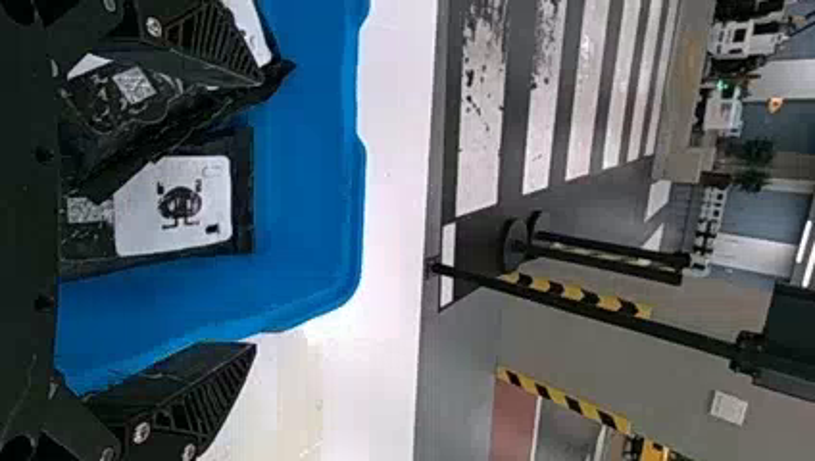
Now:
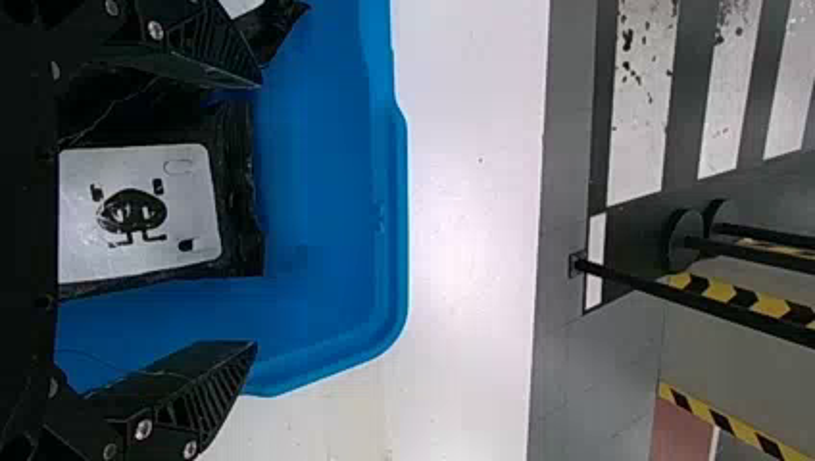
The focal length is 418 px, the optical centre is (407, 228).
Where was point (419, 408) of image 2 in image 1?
[344, 364]
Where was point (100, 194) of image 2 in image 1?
[162, 190]
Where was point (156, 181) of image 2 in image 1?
[197, 181]
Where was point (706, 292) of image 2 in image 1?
[531, 285]
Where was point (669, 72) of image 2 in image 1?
[501, 107]
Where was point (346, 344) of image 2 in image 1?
[323, 297]
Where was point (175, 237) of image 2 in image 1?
[204, 223]
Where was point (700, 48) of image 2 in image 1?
[521, 91]
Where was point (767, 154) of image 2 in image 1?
[568, 176]
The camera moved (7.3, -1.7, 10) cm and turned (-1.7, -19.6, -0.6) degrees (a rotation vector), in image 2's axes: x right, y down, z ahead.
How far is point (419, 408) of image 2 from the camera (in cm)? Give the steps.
In image 1: (344, 364)
Lens distortion: small
Without the rotation = (344, 364) rotated by (1.7, 19.6, 0.6) degrees = (487, 351)
Disparity in x = 487 − 419 = 68 px
Pixels from centre = 487 − 407 = 80 px
Depth = (focal length × move right − pixels from centre × move ahead) / disparity = (418 × 7.3 − 80 × 10) / 68 = (3051.4 − 800) / 68 = 2251.4 / 68 = 33.1 cm
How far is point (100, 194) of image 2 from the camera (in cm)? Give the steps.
In image 1: (162, 190)
Lens distortion: small
Without the rotation = (162, 190) rotated by (1.7, 19.6, 0.6) degrees = (327, 181)
Disparity in x = 327 − 100 = 227 px
Pixels from centre = 327 − 407 = -80 px
Depth = (focal length × move right − pixels from centre × move ahead) / disparity = (418 × 7.3 − (-80) × 10) / 227 = (3051.4 − (-800)) / 227 = 3851.4 / 227 = 17.0 cm
